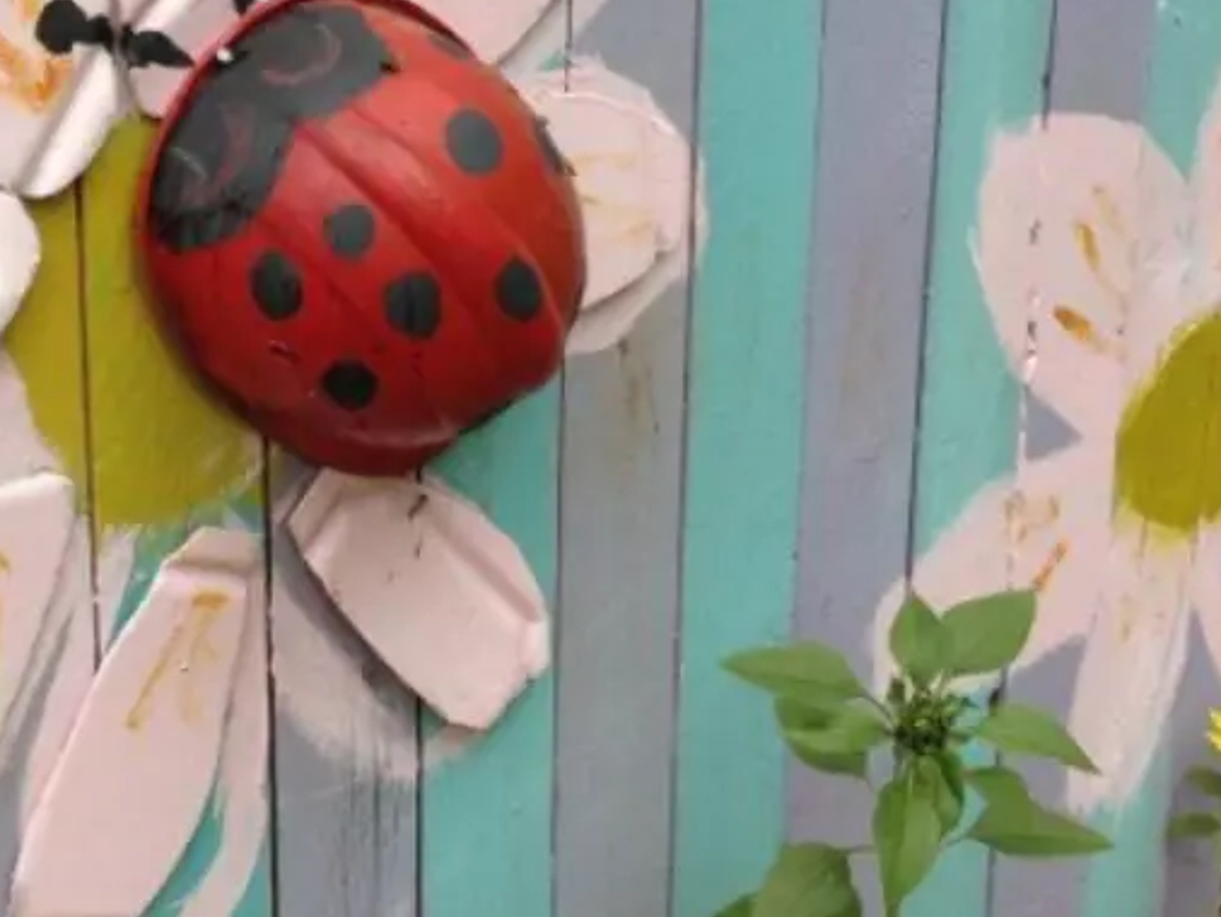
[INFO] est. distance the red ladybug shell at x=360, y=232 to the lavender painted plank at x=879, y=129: 1.8 ft
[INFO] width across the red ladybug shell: 0.7 ft
